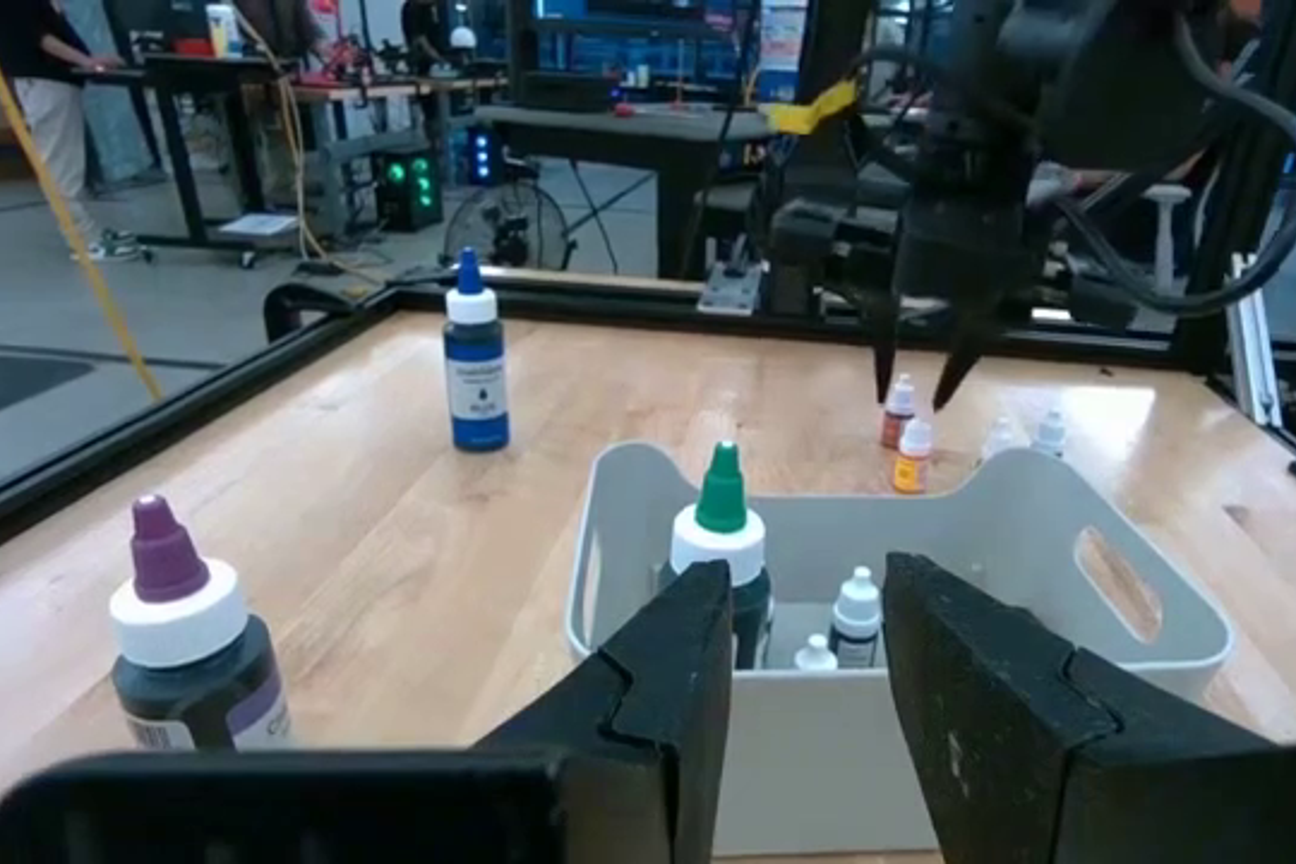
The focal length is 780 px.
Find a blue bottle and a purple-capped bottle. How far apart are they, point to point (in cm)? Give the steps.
Blue bottle: pixel (474, 332), depth ≈ 43.1 cm
Purple-capped bottle: pixel (198, 673), depth ≈ 18.5 cm
Offset in the image plane ≈ 11.7 cm
Depth offset = 43.1 - 18.5 = 24.6 cm
Total distance = sqrt(offset in the image plane^2 + depth offset^2) = sqrt(11.7^2 + 24.6^2) = 27.2 cm
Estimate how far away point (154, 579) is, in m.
0.180
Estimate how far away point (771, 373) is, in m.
0.609
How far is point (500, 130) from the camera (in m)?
1.158
